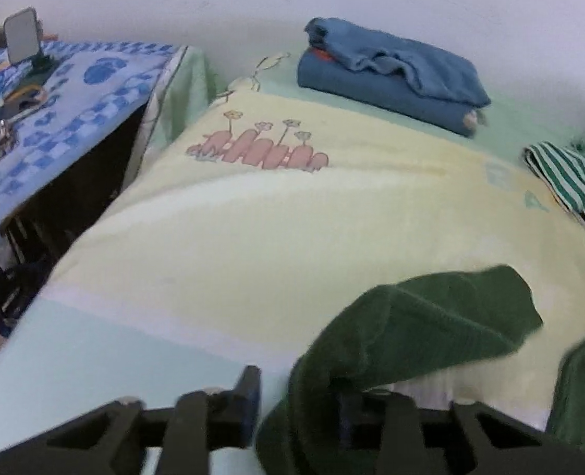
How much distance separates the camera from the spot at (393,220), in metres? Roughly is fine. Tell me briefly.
The depth of the spot at (393,220) is 0.31 m.
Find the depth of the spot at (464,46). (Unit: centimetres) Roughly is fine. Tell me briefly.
From the lens, the spot at (464,46) is about 53 cm away.
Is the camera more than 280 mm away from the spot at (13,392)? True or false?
false
